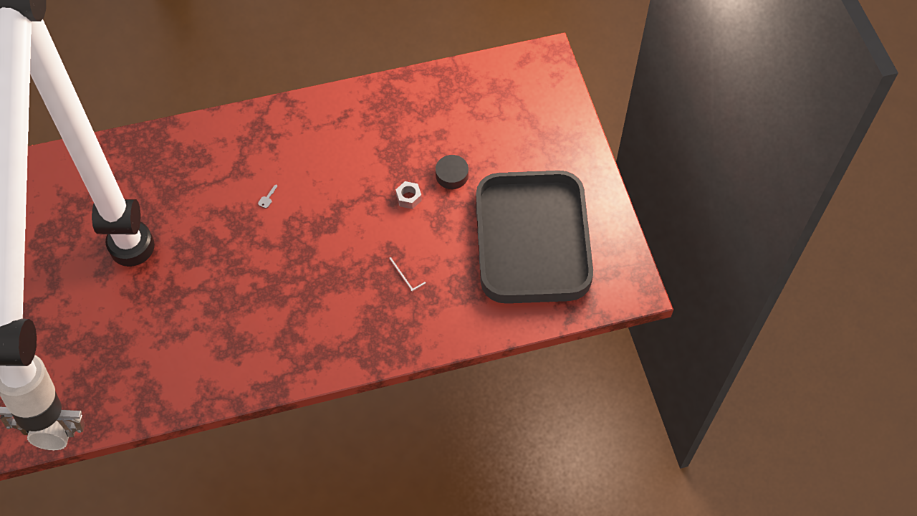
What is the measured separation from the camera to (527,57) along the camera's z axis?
2.105 m

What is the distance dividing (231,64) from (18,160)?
6.256 feet

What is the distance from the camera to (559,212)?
194.5cm

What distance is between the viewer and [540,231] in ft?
6.324

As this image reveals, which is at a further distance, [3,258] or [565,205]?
[565,205]

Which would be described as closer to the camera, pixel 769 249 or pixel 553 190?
pixel 769 249

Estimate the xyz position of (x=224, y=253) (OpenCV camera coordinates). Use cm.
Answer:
(-38.7, -0.8, 191.3)

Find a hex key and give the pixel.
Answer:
(404, 278)

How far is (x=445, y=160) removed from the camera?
197.2 cm

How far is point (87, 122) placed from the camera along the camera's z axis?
1.619 m

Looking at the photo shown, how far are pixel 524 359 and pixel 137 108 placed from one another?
1277 mm

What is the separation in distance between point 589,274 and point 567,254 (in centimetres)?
6.5

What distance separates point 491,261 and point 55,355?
0.709 m

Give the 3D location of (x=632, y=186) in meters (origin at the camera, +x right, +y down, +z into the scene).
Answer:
(0.379, -0.156, 2.526)

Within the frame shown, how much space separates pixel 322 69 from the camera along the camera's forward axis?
126.87 inches

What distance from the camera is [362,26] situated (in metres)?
3.295

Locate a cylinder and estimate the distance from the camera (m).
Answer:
[452,172], 1.961 m

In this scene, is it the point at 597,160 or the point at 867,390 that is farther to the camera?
the point at 867,390

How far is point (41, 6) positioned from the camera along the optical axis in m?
1.420
